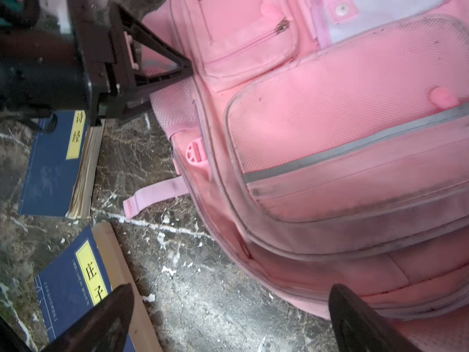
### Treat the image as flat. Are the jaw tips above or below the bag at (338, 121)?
Below

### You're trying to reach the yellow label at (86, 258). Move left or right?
Left

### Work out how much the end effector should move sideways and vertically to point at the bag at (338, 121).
Right: 10.0 cm / up: 5.3 cm

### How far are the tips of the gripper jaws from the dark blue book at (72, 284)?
26.5 cm

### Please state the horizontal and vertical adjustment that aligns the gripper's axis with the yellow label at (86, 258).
Left: 17.7 cm / down: 10.2 cm

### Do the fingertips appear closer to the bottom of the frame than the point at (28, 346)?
No

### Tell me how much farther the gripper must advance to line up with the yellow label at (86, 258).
12.0 cm

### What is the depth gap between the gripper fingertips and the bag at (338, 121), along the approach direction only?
11.9 cm

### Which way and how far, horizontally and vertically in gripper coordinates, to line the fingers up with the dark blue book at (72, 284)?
Left: 20.0 cm / down: 13.5 cm

